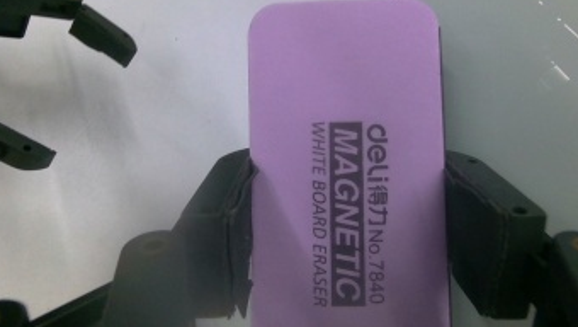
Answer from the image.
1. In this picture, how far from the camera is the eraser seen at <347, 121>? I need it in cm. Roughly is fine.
8 centimeters
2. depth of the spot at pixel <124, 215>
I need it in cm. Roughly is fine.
26 centimeters
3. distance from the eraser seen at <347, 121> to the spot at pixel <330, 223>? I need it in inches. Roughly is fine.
1 inch
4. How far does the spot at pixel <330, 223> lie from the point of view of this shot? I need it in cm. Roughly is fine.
8 centimeters
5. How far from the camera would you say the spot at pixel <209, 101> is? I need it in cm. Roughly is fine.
32 centimeters
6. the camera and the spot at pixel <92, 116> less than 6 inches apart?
No
